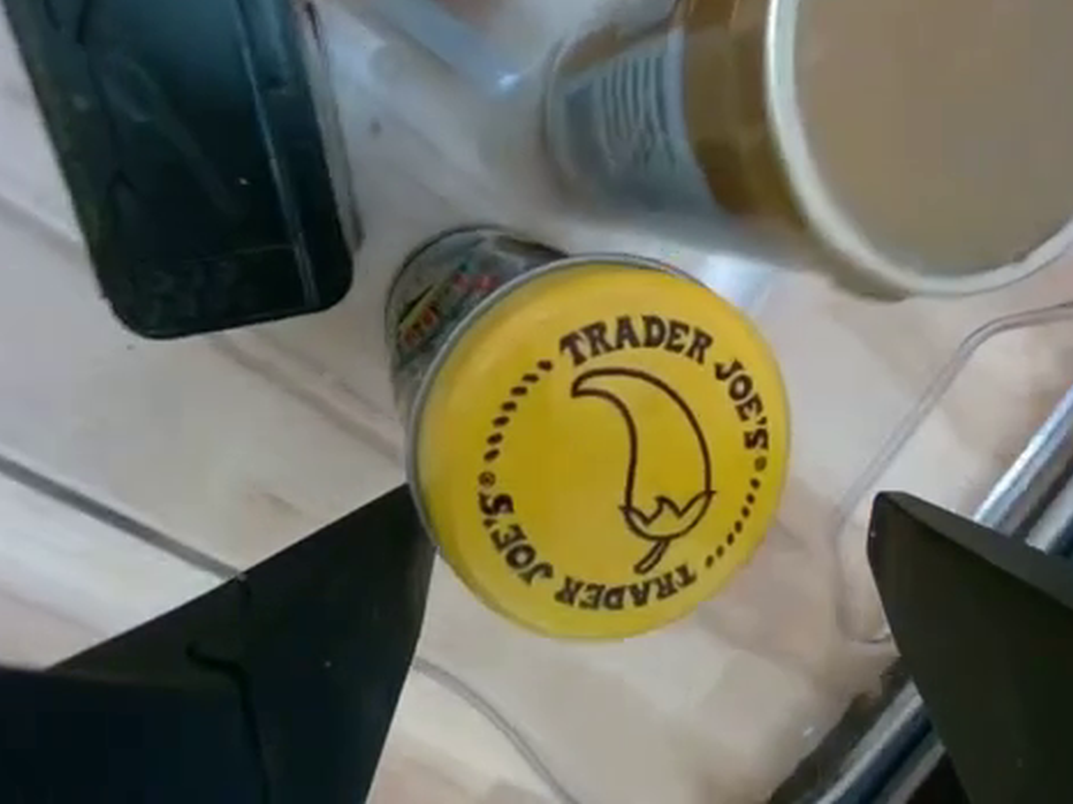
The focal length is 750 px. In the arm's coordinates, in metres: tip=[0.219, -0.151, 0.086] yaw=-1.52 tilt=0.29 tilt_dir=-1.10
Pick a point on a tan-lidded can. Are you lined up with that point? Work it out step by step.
Tan-lidded can: at (901, 116)
Spot straight below the gripper: (659, 517)
Error right in the image ~ 0.023 m
Error up in the image ~ 0.055 m
Image right, in the arm's axes = (cos(yaw), sin(yaw)) = (cos(-1.52), sin(-1.52)) = (0.051, -0.999)
Image up, in the arm's axes = (-sin(yaw), cos(yaw)) = (0.999, 0.051)
Move = error right * image right + error up * image up = 0.023 * (0.051, -0.999) + 0.055 * (0.999, 0.051) = (0.056, -0.020) m
Goal = tip + move = (0.219, -0.151) + (0.056, -0.020) = (0.275, -0.171) m
Length of the move = sqrt(0.056**2 + (-0.020)**2) = 0.059 m
Lined up (within 0.02 m)? 0.059 >= 0.02, so no
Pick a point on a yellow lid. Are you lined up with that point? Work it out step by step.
Yellow lid: at (599, 459)
Spot straight below the gripper: (659, 517)
Error right in the image ~ -0.013 m
Error up in the image ~ 0.015 m
Image right, in the arm's axes = (cos(yaw), sin(yaw)) = (cos(-1.52), sin(-1.52)) = (0.051, -0.999)
Image up, in the arm's axes = (-sin(yaw), cos(yaw)) = (0.999, 0.051)
Move = error right * image right + error up * image up = -0.013 * (0.051, -0.999) + 0.015 * (0.999, 0.051) = (0.014, 0.014) m
Goal = tip + move = (0.219, -0.151) + (0.014, 0.014) = (0.233, -0.137) m
Length of the move = sqrt(0.014**2 + 0.014**2) = 0.01980 m
Lined up (within 0.02 m)? 0.01980 < 0.02, so yes
